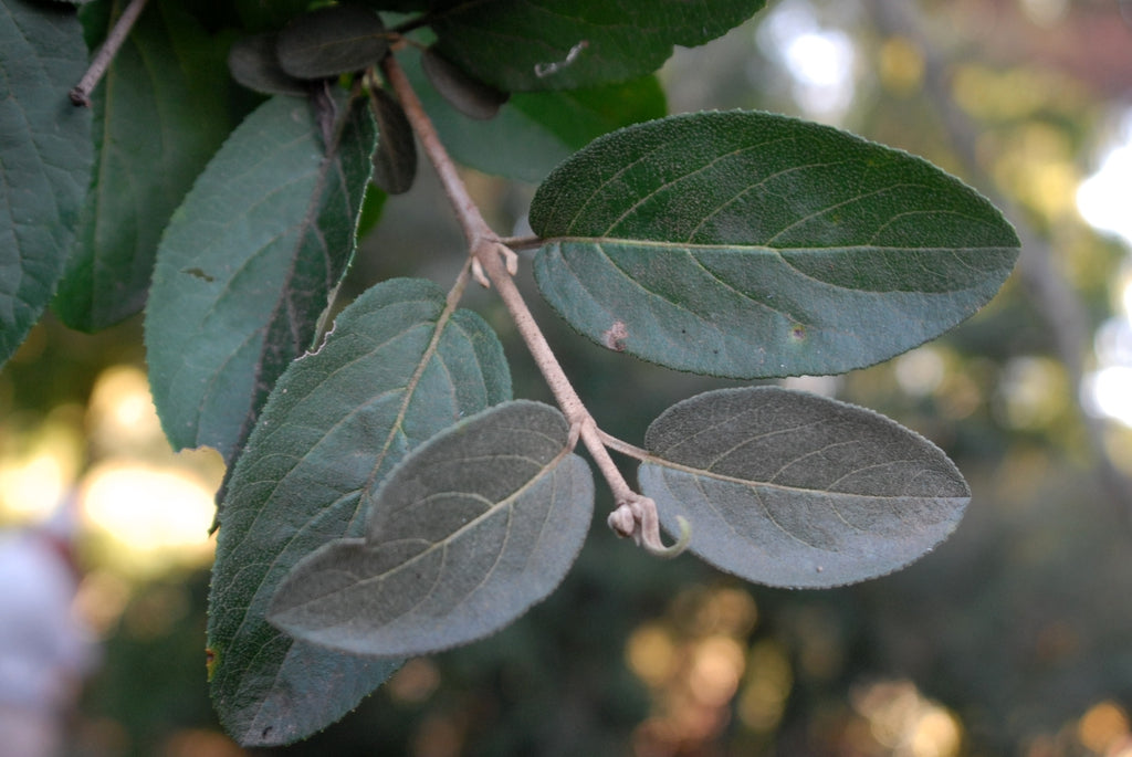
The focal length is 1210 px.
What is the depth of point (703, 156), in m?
0.168
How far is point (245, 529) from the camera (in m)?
0.158
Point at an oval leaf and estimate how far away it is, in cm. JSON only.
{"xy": [762, 244], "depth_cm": 16.8}
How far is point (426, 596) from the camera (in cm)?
14.5
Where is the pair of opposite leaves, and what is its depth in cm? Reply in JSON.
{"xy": [540, 512], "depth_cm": 15.8}
